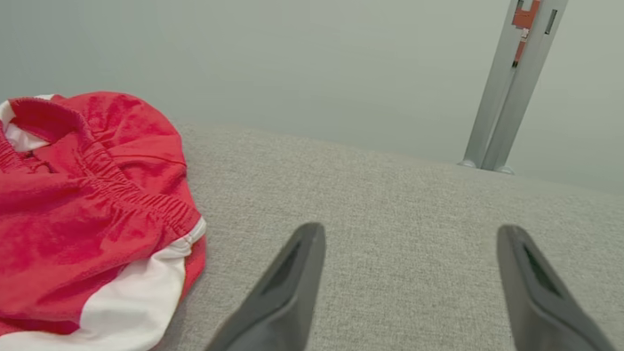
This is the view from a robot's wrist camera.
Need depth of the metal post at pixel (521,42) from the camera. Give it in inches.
Looks like 24.7 in.
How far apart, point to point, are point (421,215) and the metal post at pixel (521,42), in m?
They're about 0.453 m apart.
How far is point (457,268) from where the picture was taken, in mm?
It's 265 mm away.
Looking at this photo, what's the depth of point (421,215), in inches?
It's 12.5 in away.
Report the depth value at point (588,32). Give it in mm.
I'd say 602 mm.
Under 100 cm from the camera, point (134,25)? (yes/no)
Yes
